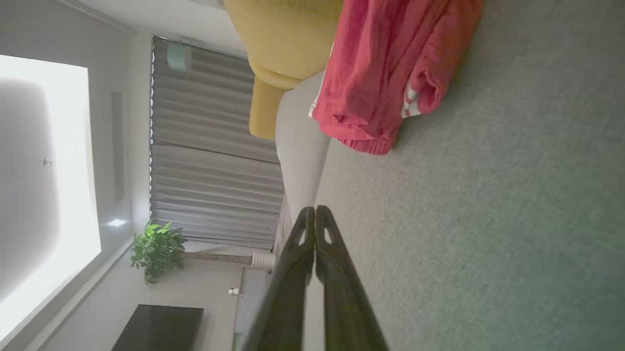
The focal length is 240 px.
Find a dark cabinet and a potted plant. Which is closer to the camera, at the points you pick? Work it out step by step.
Dark cabinet: at (156, 326), depth ≈ 255.3 cm
Potted plant: at (156, 248), depth ≈ 329.6 cm
Compare the depths: 255.3 < 329.6
Answer: dark cabinet
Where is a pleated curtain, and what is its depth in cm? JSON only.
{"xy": [214, 146], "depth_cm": 373.4}
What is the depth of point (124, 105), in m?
3.147
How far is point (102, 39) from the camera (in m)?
2.528
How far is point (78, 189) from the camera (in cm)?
241.7
